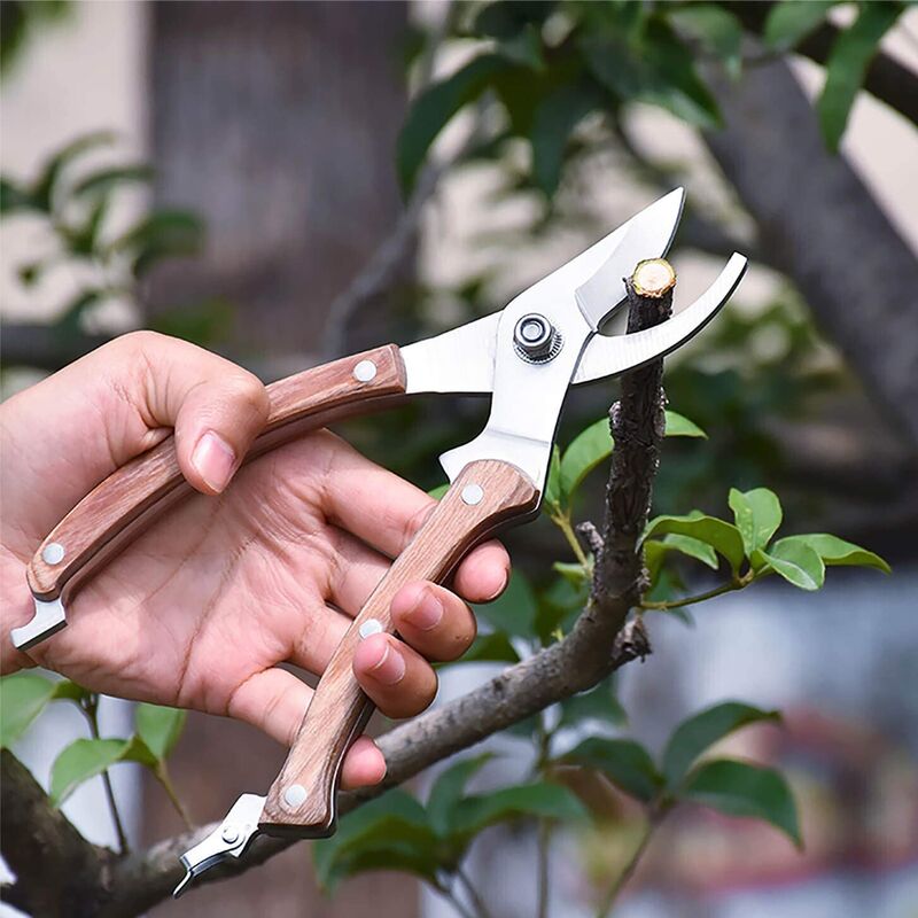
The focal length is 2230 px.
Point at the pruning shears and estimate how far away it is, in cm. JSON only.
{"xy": [453, 527], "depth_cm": 52.4}
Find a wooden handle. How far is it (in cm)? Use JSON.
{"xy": [339, 683], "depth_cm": 51.2}
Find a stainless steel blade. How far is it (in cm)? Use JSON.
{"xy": [569, 339], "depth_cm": 53.6}
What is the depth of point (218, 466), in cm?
51.7
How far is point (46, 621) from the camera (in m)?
0.532
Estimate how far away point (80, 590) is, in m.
0.558
